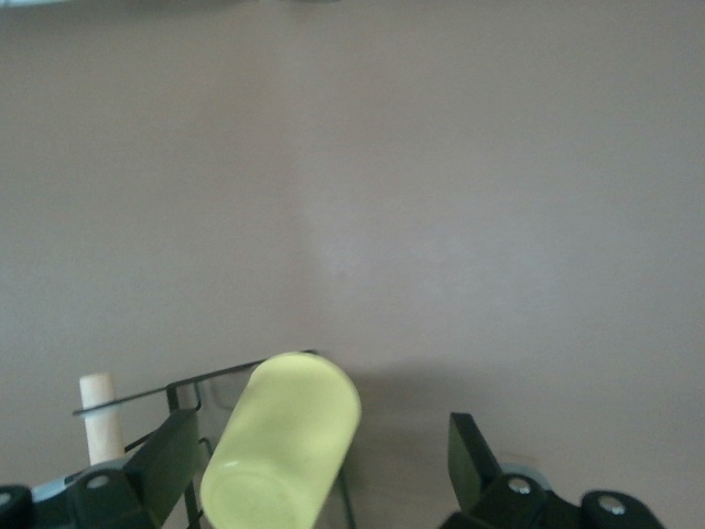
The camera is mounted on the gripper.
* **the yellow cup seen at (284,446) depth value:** 6.7 inches
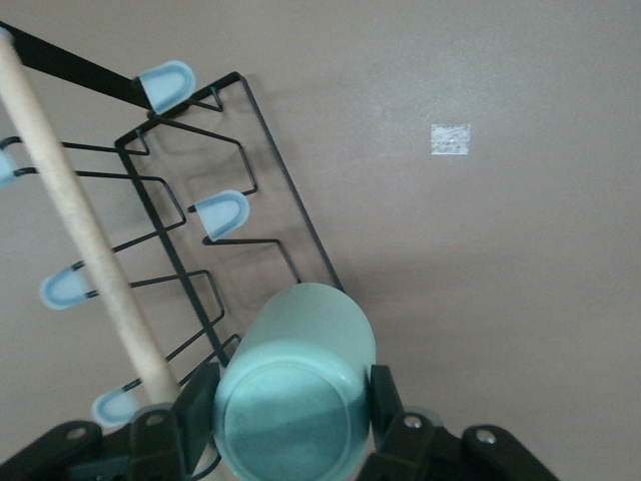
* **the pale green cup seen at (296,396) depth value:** 5.2 inches
